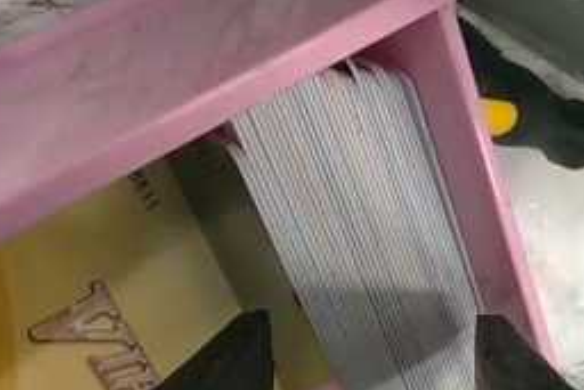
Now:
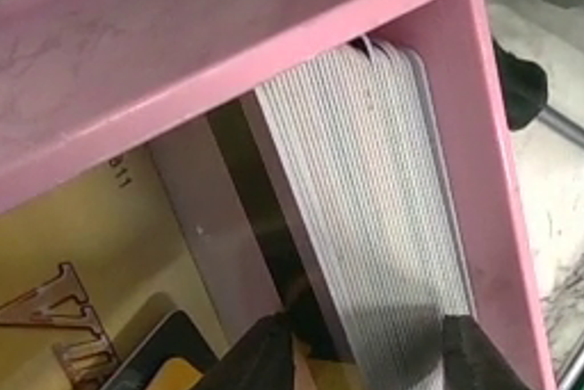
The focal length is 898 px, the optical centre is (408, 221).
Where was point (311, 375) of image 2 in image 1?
moved
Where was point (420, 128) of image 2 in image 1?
moved
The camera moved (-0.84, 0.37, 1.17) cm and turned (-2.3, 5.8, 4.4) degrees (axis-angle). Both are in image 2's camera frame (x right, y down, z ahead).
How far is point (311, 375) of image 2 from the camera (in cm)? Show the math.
In image 1: it moved, so can't triangulate
Depth ≈ 15.2 cm
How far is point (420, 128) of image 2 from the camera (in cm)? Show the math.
In image 1: it moved, so can't triangulate
Depth ≈ 12.9 cm
